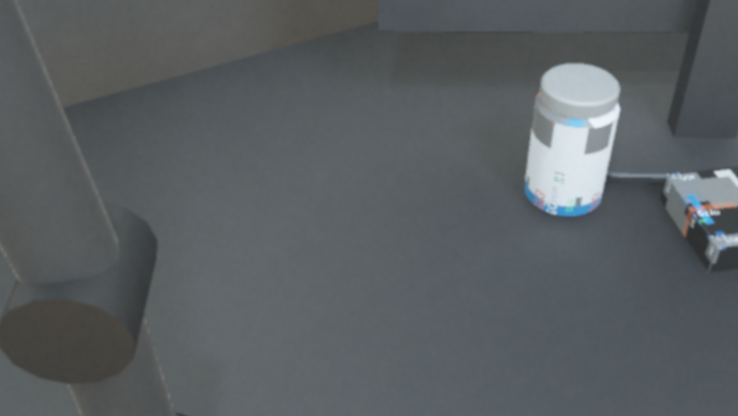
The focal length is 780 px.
Input: is the camera less than 30 centimetres away from the box at (731, 219)
Output: nope
Input: Taking depth into account, what's the distance between the jar at (571, 138) and the box at (731, 219) in centimeters?
Output: 13.7
Input: Can you tell me whether the jar at (571, 138) or the spot at (645, 75) is closer to the camera?
Output: jar at (571, 138)
Input: Find the depth of the spot at (419, 251). (in centimeters)
Output: 60.8
Input: Identify whichever of the spot at (366, 95) and the spot at (478, 307) lies farther from the camera.
Output: spot at (366, 95)
Input: Checking: how far is the spot at (583, 98) from my camera right now in centimeters?
Output: 56.0
Input: Quick one: depth of the spot at (698, 205) in centimeters?
Output: 59.7
Input: the depth at the spot at (82, 402) in centimeters?
Output: 37.2
